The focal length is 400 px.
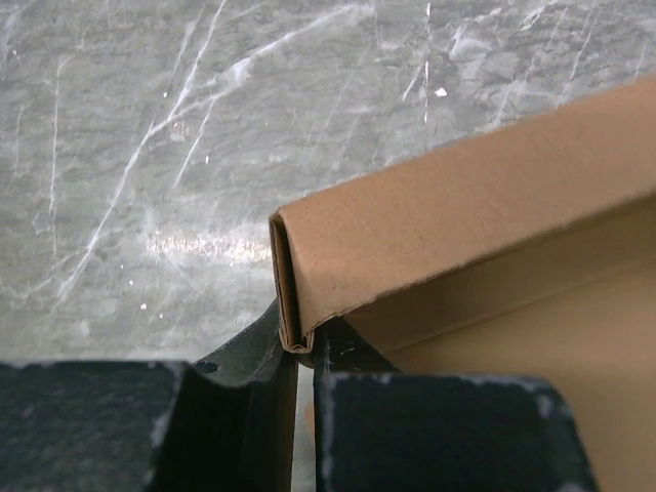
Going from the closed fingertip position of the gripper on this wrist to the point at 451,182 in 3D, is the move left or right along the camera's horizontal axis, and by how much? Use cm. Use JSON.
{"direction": "right", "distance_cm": 4.0}

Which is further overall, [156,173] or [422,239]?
[156,173]

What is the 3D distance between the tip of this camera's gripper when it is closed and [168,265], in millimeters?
111

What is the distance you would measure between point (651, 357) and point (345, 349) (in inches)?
8.14

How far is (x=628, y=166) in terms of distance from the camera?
0.110 meters

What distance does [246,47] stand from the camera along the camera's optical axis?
0.244 meters

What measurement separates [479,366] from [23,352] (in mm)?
245

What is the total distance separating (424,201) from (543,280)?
5.61 inches

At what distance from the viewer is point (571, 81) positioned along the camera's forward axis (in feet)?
0.773

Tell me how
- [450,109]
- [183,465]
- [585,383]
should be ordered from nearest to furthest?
[183,465], [585,383], [450,109]

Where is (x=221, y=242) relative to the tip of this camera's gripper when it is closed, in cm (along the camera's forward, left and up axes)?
(7.5, 5.3, 2.1)

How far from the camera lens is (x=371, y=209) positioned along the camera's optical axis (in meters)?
0.105

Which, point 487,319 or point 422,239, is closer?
point 422,239

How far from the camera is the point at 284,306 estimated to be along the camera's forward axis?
0.375 ft

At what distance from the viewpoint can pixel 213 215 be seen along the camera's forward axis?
0.226 meters

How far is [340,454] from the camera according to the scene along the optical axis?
0.099 ft

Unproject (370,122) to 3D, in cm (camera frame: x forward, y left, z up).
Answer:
(23.4, -2.6, 7.4)

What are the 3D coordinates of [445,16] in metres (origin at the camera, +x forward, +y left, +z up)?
(0.245, -0.073, 0.143)

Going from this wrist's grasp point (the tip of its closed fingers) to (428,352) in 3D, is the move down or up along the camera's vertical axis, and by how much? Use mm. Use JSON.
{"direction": "down", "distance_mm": 36}

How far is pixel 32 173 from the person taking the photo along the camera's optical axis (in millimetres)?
233

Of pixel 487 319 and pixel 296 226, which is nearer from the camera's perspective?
pixel 296 226

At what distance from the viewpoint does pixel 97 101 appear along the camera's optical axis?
0.788 feet

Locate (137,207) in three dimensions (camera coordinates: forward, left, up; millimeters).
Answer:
(228, 108, 23)

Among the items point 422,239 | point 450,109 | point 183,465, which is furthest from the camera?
point 450,109

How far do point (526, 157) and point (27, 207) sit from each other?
258mm

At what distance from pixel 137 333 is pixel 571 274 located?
0.237 m

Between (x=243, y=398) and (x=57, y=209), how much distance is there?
0.239 metres
